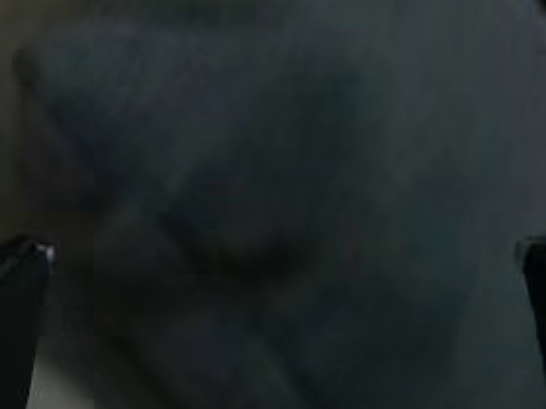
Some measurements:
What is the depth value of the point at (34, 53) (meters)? I'd say 0.131 m.
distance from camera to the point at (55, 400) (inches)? 7.0 in.
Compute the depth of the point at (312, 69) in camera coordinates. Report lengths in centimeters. I'd say 14.6 cm.
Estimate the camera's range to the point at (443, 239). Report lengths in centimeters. Looks like 16.1 cm.
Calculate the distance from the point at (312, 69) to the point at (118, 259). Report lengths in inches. I get 2.0 in.
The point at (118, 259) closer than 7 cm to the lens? No
